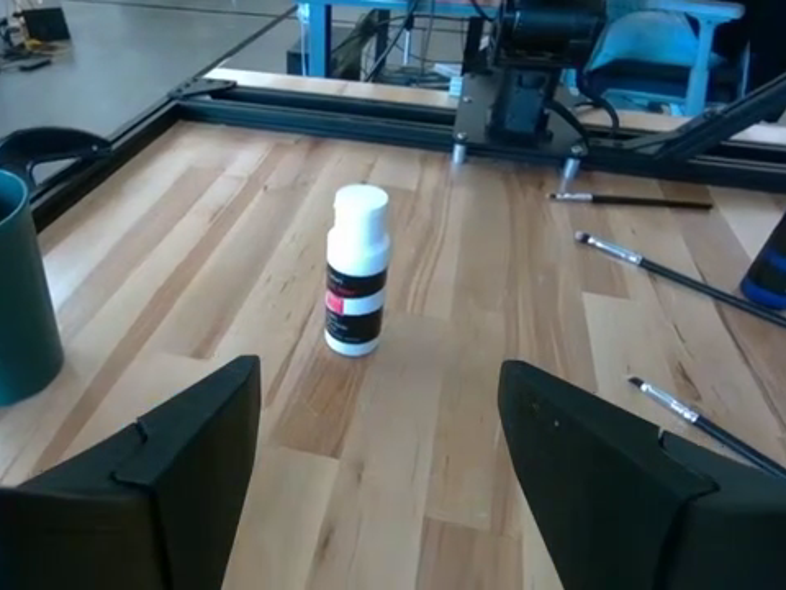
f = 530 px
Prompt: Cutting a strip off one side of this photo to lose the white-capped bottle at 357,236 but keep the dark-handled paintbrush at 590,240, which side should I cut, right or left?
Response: Left

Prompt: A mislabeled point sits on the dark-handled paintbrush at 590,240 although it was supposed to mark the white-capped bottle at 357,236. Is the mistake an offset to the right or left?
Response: Right

